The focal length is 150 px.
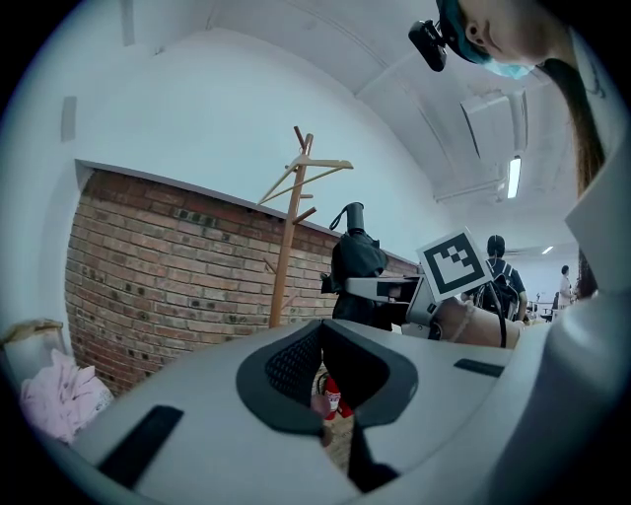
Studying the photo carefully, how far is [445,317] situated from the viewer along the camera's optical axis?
0.15 metres

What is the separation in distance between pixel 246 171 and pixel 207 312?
2.336ft

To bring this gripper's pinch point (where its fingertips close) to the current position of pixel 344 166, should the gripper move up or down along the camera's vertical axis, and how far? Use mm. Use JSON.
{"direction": "up", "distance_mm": 273}

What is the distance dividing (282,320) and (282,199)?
2.195ft

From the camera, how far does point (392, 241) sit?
129.5 centimetres

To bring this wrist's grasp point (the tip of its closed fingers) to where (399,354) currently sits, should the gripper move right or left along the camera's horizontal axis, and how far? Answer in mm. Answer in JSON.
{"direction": "right", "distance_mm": 33}

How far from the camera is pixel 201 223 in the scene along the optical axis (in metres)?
0.62

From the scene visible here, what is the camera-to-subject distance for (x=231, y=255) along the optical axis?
69.5 centimetres

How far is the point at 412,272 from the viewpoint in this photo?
1.74m

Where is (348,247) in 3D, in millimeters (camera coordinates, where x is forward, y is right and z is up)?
(263, 57, 6)

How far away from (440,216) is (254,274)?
3.57 metres

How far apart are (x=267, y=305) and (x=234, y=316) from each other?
0.19 metres

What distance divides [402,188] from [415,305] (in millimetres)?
1863

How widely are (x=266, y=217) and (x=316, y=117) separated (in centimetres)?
87.1

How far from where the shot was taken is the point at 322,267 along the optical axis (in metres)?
0.99

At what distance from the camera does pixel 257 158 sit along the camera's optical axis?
65.6 centimetres

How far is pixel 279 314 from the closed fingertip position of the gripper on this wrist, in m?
0.38

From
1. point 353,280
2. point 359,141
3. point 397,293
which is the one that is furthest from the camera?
point 359,141

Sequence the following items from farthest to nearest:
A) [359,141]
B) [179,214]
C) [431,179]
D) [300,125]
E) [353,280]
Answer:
[431,179]
[359,141]
[300,125]
[179,214]
[353,280]

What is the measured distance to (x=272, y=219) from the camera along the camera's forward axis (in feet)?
2.71

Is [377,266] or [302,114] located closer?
[377,266]

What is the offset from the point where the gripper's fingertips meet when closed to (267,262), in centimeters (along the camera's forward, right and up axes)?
(38.5, -17.6, 1.1)

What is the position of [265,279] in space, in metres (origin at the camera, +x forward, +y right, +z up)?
(0.782, -0.279, -0.160)

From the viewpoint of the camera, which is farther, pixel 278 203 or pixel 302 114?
pixel 302 114

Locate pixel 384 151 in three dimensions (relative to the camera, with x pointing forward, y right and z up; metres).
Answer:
(1.430, 0.768, 1.134)

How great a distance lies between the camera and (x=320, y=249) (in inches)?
39.16

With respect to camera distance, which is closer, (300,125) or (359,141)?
(300,125)
